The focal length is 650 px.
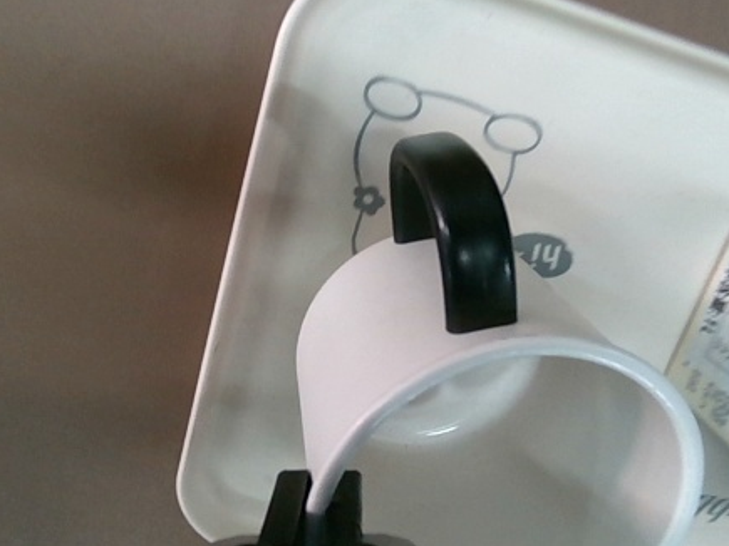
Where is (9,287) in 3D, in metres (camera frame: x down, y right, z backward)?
(0.005, -0.115, -0.208)

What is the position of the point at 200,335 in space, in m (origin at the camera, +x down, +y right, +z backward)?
(0.022, -0.057, -0.223)

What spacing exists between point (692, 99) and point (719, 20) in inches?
0.98

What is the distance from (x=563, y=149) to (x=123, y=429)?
18.2cm

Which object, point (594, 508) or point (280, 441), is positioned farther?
point (280, 441)

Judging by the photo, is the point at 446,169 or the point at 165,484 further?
the point at 165,484

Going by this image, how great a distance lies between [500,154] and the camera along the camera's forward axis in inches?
8.34

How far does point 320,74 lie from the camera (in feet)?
0.635

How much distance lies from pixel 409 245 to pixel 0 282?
0.434 ft

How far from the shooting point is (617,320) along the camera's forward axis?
243 millimetres

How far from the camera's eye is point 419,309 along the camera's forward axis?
0.150 m

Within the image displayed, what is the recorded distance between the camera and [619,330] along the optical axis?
0.805 ft

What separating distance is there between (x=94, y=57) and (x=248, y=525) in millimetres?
176

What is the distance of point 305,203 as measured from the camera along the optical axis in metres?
0.208

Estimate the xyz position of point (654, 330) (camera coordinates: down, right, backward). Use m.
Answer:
(0.022, 0.110, -0.247)

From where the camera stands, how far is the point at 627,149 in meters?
0.217

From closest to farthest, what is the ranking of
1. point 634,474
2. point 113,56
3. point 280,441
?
1. point 634,474
2. point 113,56
3. point 280,441

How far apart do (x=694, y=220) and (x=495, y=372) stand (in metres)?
0.090

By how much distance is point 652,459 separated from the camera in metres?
0.158

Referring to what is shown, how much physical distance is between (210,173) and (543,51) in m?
0.111

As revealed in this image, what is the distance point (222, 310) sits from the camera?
0.213 meters

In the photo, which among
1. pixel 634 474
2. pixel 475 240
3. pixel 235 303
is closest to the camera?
pixel 475 240

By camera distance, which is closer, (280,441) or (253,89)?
(253,89)
